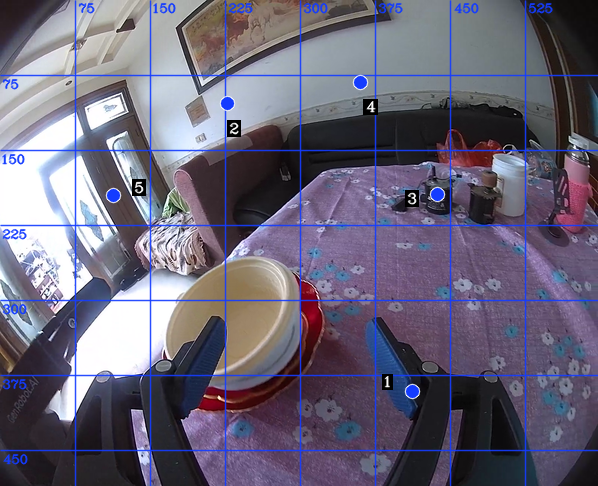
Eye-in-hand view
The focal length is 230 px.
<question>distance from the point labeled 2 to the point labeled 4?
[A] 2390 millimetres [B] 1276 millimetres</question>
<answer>[B] 1276 millimetres</answer>
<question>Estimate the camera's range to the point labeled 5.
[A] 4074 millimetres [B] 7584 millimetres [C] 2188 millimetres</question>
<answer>[C] 2188 millimetres</answer>
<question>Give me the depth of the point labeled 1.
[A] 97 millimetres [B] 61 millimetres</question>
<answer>[B] 61 millimetres</answer>
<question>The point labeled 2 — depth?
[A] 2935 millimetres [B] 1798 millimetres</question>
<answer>[B] 1798 millimetres</answer>
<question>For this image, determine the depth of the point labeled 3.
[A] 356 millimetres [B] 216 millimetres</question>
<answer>[A] 356 millimetres</answer>
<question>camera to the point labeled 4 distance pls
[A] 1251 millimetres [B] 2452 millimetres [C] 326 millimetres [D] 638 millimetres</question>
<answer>[A] 1251 millimetres</answer>
